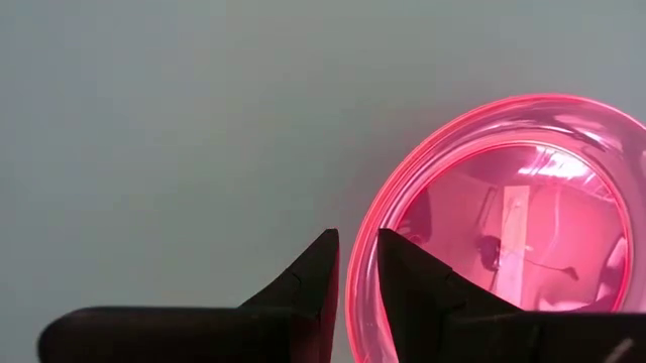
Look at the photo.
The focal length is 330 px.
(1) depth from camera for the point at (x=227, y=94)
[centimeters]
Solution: 13.0 centimeters
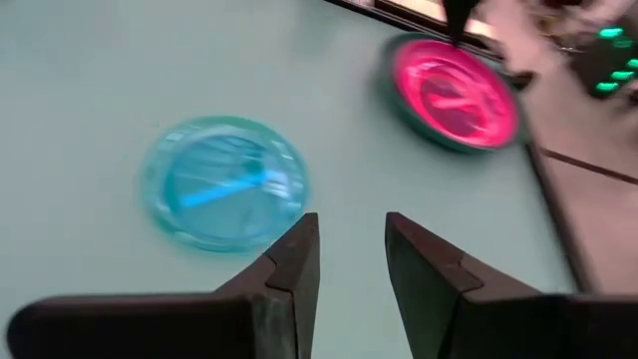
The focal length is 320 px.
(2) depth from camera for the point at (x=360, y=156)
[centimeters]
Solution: 40.1 centimeters
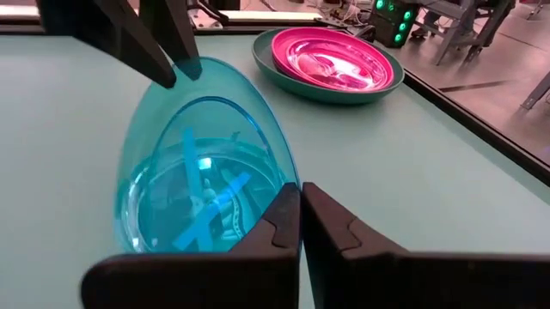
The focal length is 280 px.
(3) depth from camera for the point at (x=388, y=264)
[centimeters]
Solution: 4.3 centimeters
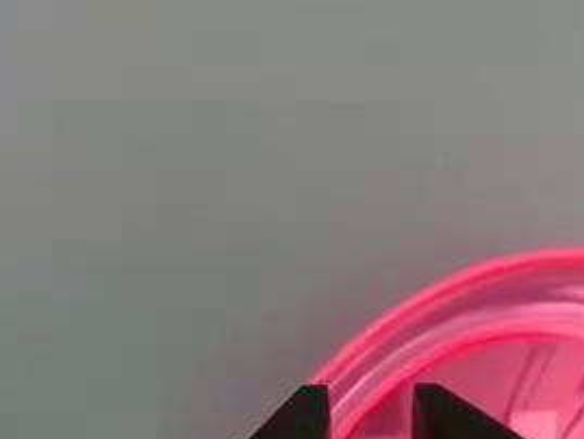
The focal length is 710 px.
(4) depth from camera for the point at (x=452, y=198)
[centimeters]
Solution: 16.8 centimeters
